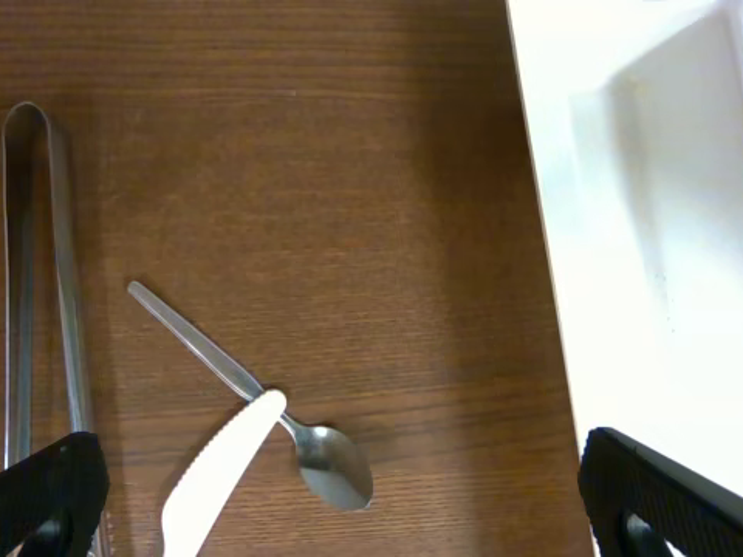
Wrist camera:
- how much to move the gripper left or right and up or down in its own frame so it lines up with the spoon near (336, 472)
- Go 0.4 cm to the left and 9.3 cm down.
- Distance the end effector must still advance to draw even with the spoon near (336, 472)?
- 8.2 cm or so.
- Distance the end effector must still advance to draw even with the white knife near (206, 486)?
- 8.5 cm or so.
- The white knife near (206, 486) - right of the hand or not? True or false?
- False.
